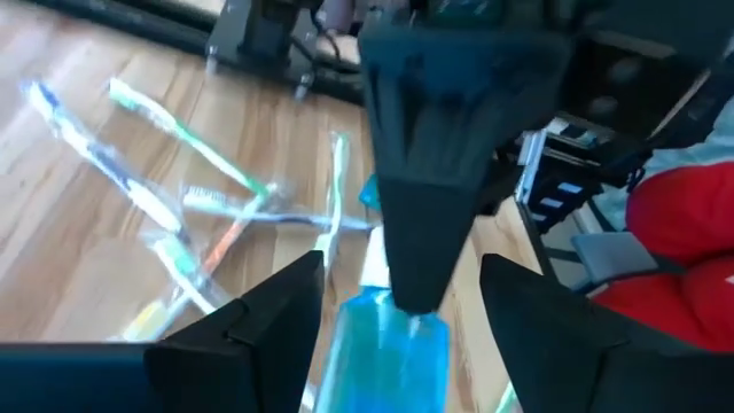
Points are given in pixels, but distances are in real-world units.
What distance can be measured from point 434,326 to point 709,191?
68.1 cm

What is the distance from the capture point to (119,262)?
26.7cm

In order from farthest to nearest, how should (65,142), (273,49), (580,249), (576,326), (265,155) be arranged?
(580,249) → (273,49) → (265,155) → (65,142) → (576,326)

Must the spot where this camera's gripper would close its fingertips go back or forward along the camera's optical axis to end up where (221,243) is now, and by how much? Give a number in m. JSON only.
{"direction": "forward", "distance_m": 0.193}

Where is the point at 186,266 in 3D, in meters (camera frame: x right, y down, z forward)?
(-0.137, 0.043, 0.276)

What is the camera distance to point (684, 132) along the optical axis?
21.96 inches

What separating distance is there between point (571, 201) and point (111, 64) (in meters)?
0.713

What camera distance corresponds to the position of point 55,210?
0.271 m

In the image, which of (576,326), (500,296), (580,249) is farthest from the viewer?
(580,249)

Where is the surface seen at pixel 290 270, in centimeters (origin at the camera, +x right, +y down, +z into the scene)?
(-1.9, 1.5, 9.1)

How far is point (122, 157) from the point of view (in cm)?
31.7

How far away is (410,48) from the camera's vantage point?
99 mm

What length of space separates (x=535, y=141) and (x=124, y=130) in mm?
489

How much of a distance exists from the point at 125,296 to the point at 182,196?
0.096m

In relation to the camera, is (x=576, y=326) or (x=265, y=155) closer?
(x=576, y=326)

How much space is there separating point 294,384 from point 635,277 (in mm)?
806

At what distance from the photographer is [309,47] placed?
1.565 ft

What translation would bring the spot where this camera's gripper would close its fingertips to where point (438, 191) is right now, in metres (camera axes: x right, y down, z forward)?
(0.009, -0.024, -0.005)

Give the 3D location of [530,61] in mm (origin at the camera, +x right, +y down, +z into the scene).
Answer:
(42, -38, 96)

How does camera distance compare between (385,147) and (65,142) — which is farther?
(65,142)

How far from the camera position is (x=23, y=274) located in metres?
0.239

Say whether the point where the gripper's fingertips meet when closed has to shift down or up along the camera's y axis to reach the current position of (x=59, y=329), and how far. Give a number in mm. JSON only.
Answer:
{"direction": "down", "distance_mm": 56}

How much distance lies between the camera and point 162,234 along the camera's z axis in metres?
0.290

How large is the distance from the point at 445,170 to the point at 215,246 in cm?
24.7

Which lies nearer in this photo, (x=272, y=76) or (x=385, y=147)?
(x=385, y=147)

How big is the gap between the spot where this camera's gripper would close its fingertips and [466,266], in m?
0.311

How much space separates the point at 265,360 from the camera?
62mm
